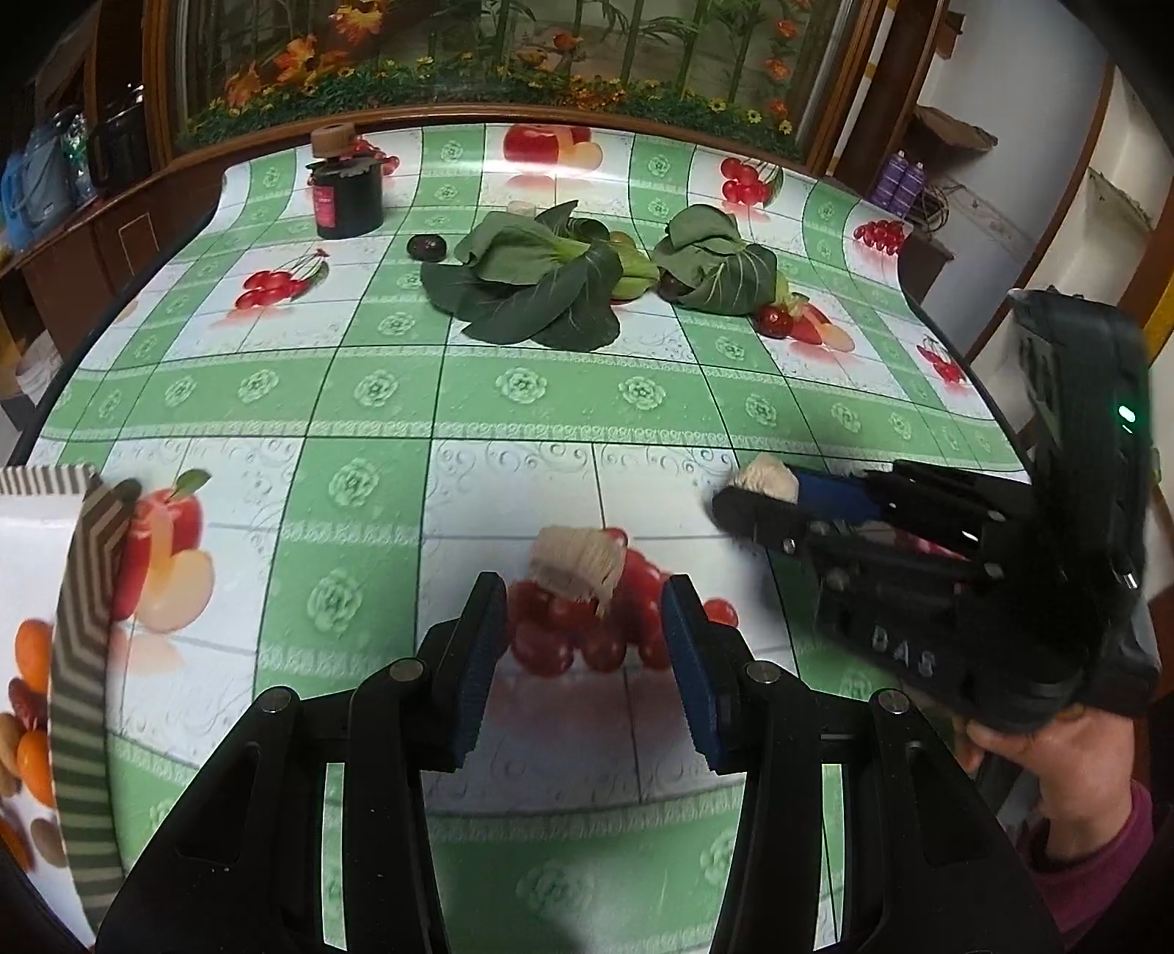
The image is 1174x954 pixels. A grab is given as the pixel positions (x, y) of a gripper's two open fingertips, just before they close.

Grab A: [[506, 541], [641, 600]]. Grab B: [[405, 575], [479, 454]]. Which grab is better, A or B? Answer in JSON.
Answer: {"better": "A", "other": "misses"}

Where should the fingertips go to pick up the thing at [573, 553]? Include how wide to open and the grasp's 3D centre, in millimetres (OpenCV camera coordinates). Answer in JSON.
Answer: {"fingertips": [[545, 649], [600, 509]], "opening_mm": 56, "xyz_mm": [-2, 32, 151]}

